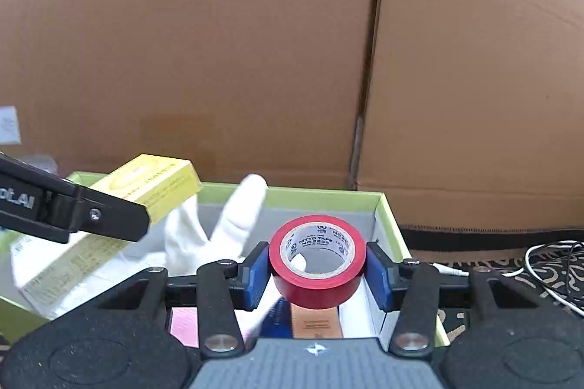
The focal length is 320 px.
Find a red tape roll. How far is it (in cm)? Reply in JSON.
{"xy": [337, 281], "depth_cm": 11.3}
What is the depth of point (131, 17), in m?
0.22
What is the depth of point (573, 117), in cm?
30.3
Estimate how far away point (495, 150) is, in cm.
30.8
